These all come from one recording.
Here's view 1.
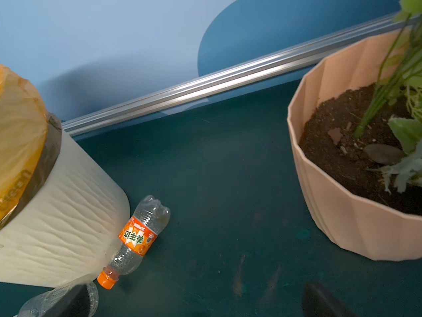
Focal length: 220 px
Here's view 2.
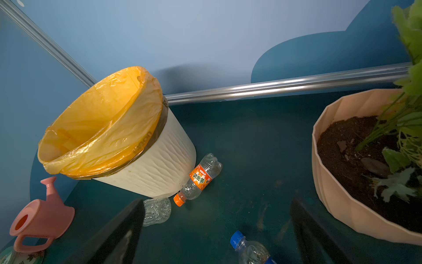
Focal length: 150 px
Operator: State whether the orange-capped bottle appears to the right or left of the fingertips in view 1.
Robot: left
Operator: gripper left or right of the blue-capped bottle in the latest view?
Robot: left
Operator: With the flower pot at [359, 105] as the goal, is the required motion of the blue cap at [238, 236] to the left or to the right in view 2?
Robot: right
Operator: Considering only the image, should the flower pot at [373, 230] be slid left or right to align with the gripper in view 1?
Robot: left
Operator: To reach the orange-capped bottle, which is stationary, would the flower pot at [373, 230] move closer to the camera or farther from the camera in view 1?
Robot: farther
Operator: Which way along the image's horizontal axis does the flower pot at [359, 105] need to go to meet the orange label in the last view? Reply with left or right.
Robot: left
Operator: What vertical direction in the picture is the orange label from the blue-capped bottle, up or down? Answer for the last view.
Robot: up
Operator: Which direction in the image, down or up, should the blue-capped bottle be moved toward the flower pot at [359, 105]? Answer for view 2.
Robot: up
